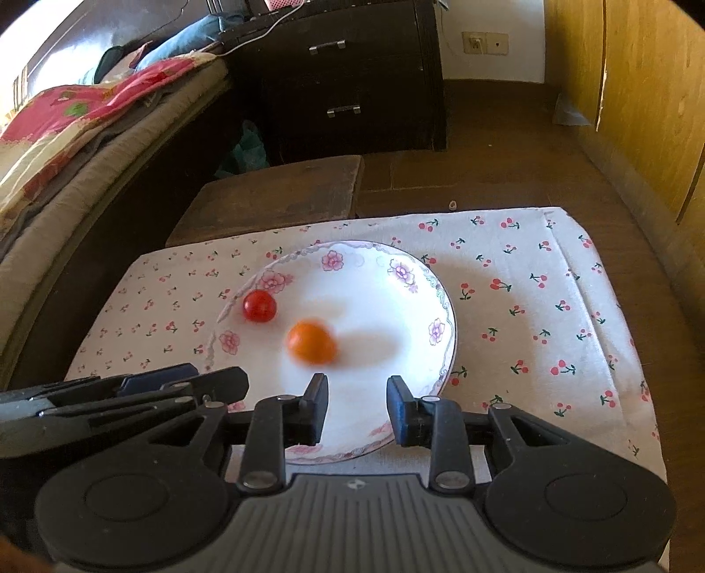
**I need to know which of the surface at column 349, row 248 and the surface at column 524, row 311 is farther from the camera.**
The surface at column 349, row 248

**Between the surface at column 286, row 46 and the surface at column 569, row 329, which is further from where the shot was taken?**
The surface at column 286, row 46

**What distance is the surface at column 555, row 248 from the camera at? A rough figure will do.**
Approximately 26 cm

